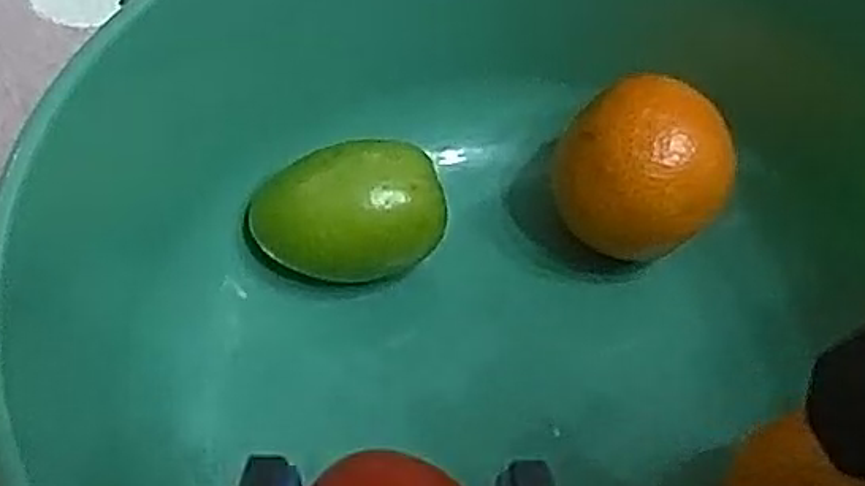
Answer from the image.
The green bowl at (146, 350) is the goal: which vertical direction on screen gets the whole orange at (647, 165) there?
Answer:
Down.
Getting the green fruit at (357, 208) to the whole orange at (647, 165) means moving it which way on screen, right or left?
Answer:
Right.
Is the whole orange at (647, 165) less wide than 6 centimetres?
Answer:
Yep.
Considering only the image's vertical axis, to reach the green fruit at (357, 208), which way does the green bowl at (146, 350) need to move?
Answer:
Up.
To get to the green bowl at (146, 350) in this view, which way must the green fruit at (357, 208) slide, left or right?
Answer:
Left.
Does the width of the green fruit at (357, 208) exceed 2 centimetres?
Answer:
Yep.
